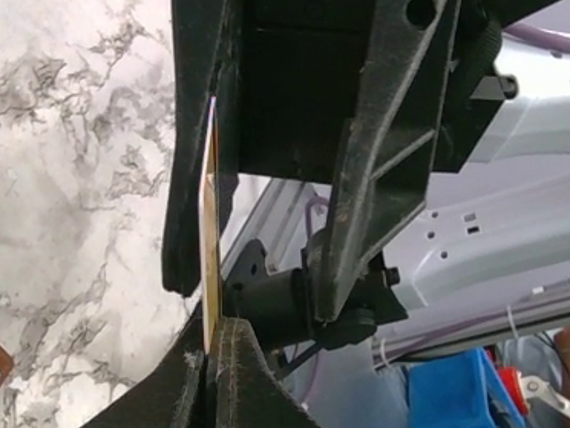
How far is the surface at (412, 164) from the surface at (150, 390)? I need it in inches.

Roughly 5.3 inches.

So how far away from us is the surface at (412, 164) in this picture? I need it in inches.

I'd say 8.3 inches.

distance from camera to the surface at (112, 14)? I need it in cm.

About 55.3 centimeters.

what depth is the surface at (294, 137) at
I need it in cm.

22.4 centimeters.

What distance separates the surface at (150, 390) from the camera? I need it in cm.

Roughly 9.7 centimeters.

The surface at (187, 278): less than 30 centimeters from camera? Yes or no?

yes

